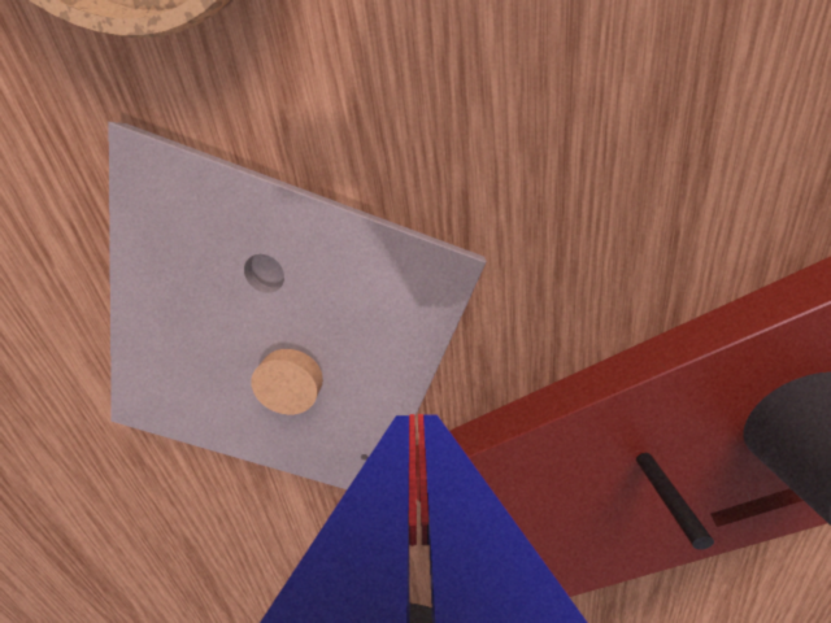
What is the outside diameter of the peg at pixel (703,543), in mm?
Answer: 7 mm
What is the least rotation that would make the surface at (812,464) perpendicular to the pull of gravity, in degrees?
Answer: 90 deg
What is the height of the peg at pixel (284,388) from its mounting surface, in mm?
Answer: 9 mm
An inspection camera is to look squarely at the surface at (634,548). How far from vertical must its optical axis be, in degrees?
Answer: 0 deg
